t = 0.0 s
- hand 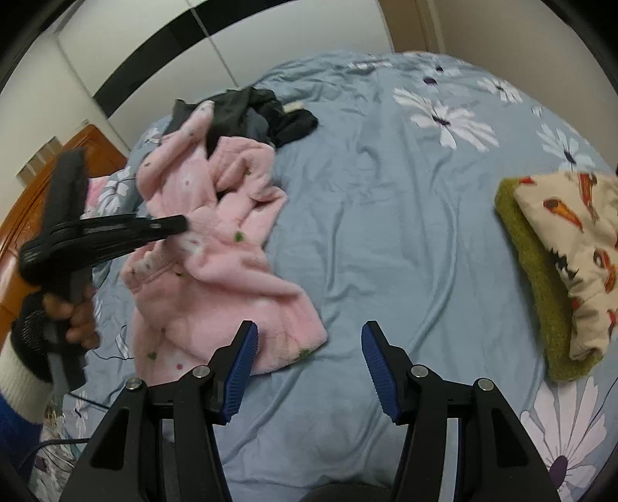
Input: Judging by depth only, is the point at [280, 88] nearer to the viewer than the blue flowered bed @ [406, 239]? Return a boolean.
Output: false
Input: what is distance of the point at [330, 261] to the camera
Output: approximately 11.1 in
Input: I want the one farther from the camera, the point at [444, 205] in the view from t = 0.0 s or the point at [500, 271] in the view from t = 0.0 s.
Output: the point at [444, 205] in the view from t = 0.0 s
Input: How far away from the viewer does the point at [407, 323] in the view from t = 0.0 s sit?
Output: approximately 8.7 in
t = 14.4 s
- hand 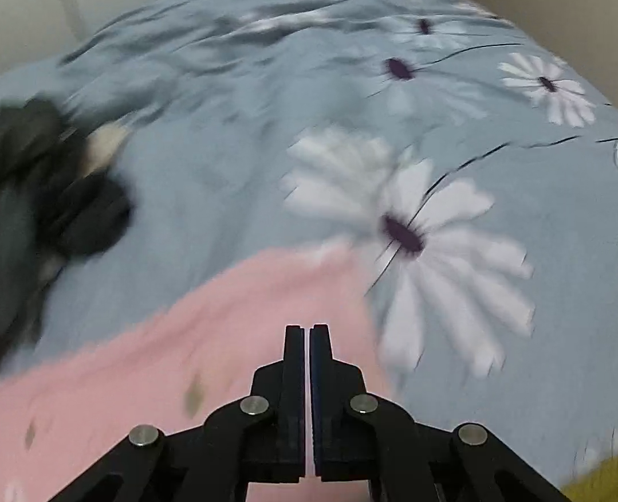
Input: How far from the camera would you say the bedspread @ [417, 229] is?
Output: approximately 11.4 in
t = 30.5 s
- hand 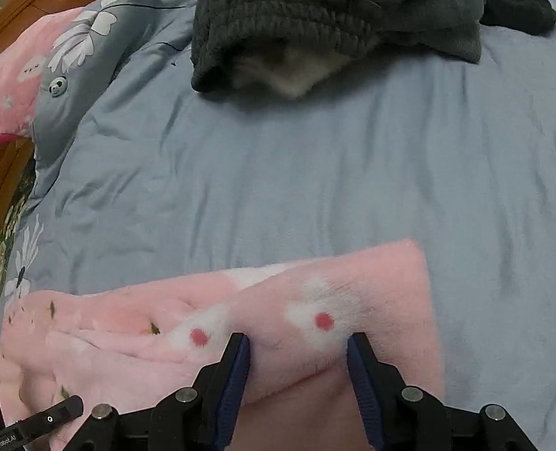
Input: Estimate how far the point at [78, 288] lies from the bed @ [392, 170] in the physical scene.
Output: approximately 12.1 in
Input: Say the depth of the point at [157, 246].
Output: approximately 8.1 in
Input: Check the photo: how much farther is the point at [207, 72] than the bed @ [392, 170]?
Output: approximately 2.6 in
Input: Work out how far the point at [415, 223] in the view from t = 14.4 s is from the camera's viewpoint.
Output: approximately 11.5 in
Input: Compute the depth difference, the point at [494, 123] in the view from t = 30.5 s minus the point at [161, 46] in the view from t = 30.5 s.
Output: approximately -6.5 in
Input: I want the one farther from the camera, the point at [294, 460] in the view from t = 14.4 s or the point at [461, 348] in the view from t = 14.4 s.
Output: the point at [461, 348] in the view from t = 14.4 s
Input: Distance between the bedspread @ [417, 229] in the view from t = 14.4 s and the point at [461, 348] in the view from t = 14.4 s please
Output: approximately 4.3 in
